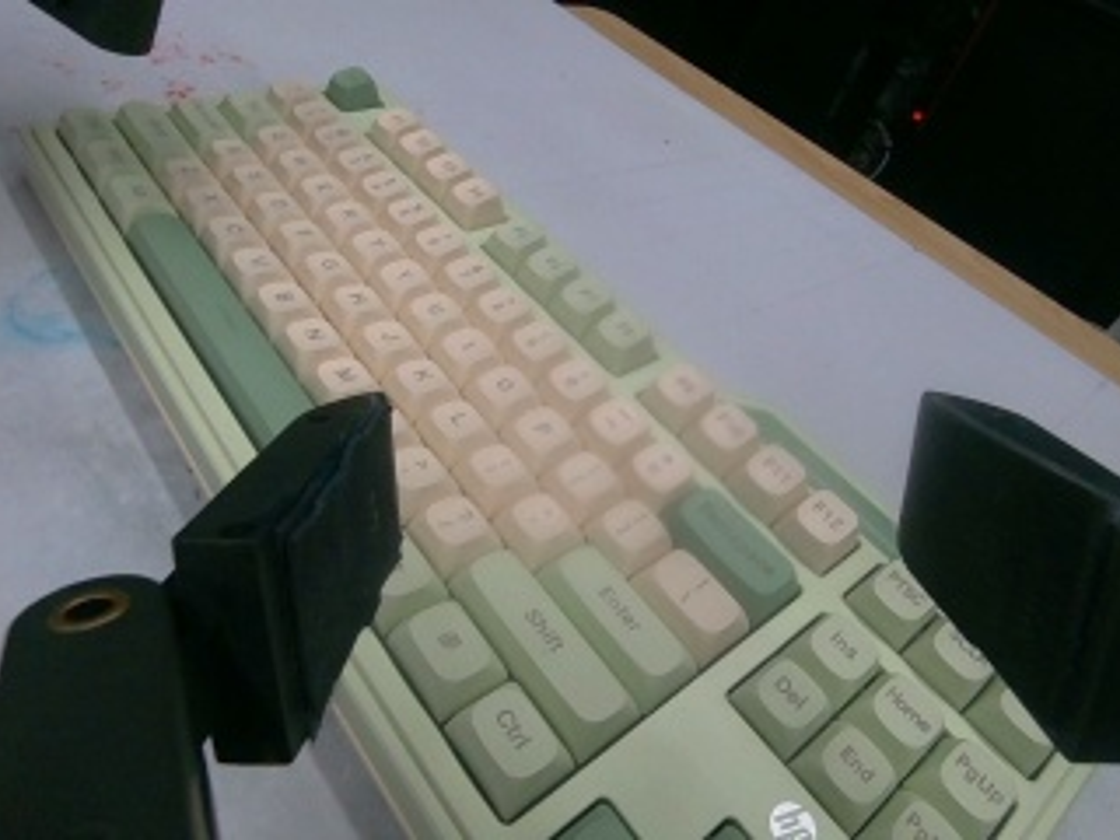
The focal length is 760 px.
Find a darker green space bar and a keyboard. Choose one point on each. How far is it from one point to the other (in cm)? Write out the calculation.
Darker green space bar: pixel (260, 386), depth ≈ 20.2 cm
Keyboard: pixel (659, 659), depth ≈ 17.0 cm
Difference across the image ≈ 12.1 cm
Depth difference = 20.2 - 17.0 = 3.2 cm
Straight-line distance = √(difference across the image² + depth difference²) = √(12.1² + 3.2²) = 12.5 cm
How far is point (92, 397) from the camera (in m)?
0.22
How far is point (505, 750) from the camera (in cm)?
14.9
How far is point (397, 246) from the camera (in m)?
0.25
